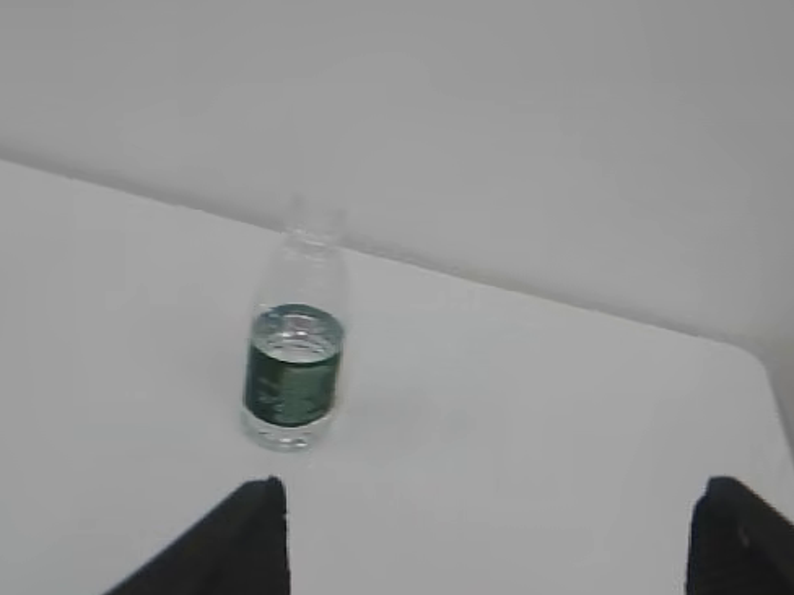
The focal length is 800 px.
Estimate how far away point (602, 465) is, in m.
0.58
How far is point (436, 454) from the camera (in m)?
0.55
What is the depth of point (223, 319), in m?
0.61
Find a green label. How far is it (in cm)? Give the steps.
Position in the image: (288, 394)
Edge pixels: (247, 384), (336, 391)
Size in the image = √((336 − 247)² + (391 − 384)²) = 89 px
True size ≈ 5.3 cm
Depth = focal length × true size / size in the image = 800 × 5.3 / 89 = 47.6 cm
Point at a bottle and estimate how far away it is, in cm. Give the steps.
Position in the image: (296, 345)
Edge pixels: (253, 319), (343, 329)
Size in the image = √((343 − 253)² + (329 − 319)²) = 91 px
True size ≈ 5.3 cm
Depth = focal length × true size / size in the image = 800 × 5.3 / 91 = 46.6 cm
